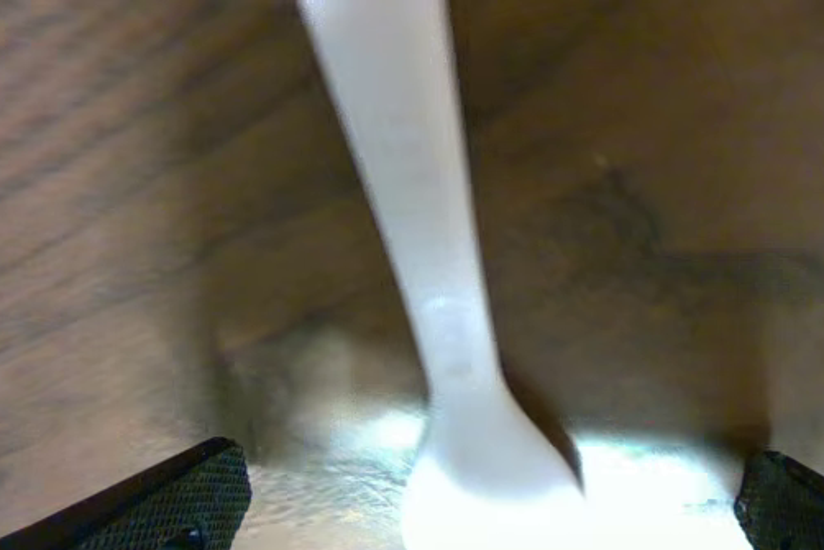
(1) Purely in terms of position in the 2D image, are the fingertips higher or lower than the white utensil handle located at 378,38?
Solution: Lower.
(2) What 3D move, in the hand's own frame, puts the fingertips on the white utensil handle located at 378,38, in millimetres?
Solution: 17 millimetres left, 73 millimetres up, 14 millimetres forward.
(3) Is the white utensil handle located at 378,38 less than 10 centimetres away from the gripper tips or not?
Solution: yep
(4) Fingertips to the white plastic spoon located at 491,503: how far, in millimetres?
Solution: Approximately 9 millimetres.
